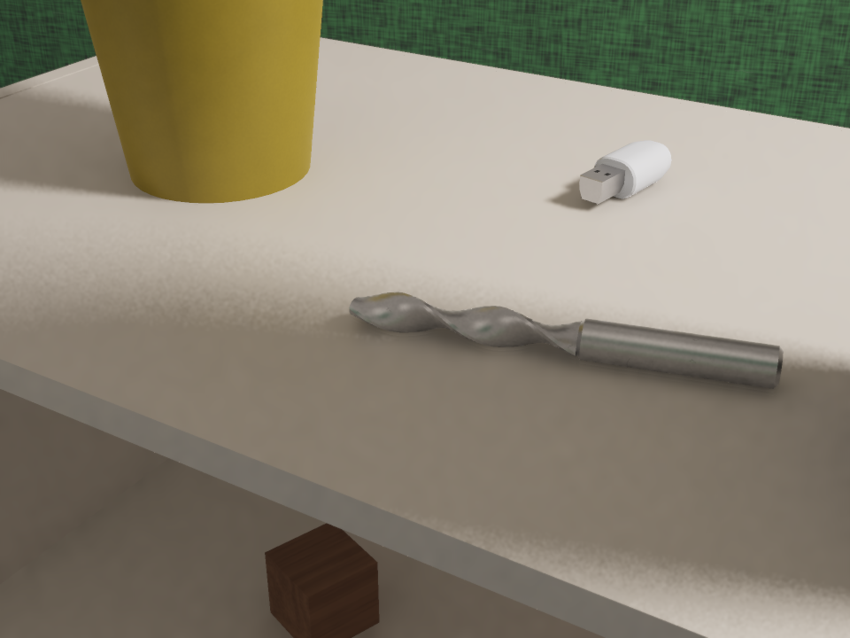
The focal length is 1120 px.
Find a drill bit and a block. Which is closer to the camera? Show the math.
Drill bit: pixel (585, 339), depth ≈ 24.8 cm
Block: pixel (323, 585), depth ≈ 43.2 cm
Compare the depths: 24.8 < 43.2
Answer: drill bit
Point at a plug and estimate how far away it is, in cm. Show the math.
Position in the image: (625, 171)
Opposite edges: (614, 151), (635, 193)
Size in the image = sqrt((635 - 614)^2 + (193 - 151)^2) = 47 px
Actual size ≈ 1.4 cm
Depth = focal length * actual size / size in the image = 1120 * 1.4 / 47 = 33.4 cm
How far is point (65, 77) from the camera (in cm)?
43.9
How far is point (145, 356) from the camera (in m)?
0.256
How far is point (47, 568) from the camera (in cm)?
48.8
